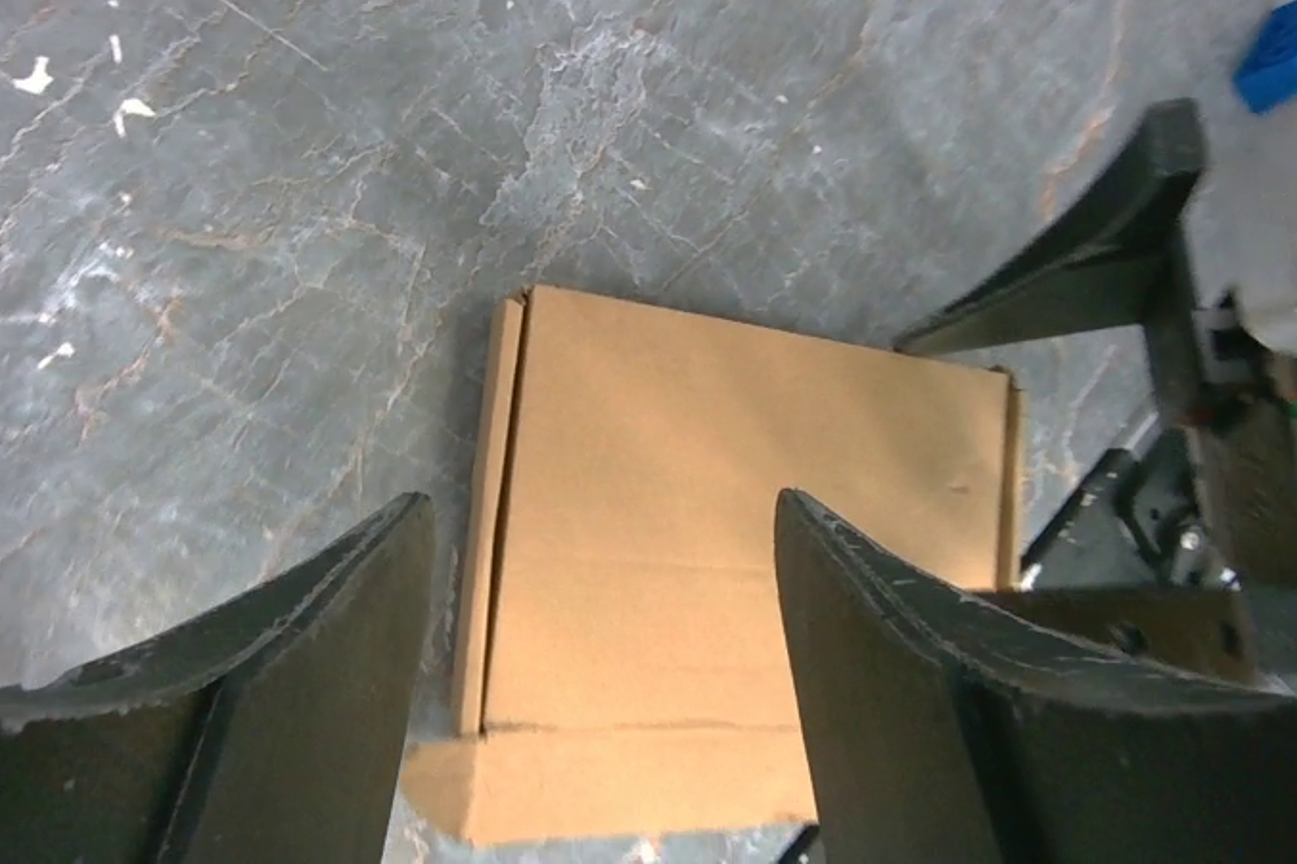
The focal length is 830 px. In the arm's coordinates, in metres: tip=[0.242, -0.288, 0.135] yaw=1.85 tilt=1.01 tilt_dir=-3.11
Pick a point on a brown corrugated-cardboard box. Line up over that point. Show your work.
Brown corrugated-cardboard box: pixel (663, 412)
Going straight down, the gripper lands at: (484, 497)
Gap right in the image ≈ 0.057 m
Gap up in the image ≈ 0.025 m
Image right, in the arm's axes = (cos(yaw), sin(yaw)) = (cos(1.85), sin(1.85)) = (-0.276, 0.961)
Image up, in the arm's axes = (-sin(yaw), cos(yaw)) = (-0.961, -0.276)
Move = gap right · image right + gap up · image up = 0.057 · (-0.276, 0.961) + 0.025 · (-0.961, -0.276) = (-0.040, 0.048) m
New position = tip + move = (0.242, -0.288) + (-0.040, 0.048) = (0.202, -0.240) m
Length of the move = √((-0.040)² + 0.048²) = 0.062 m
Already lined up (within 0.02 m)? 0.062 ≥ 0.02, so no
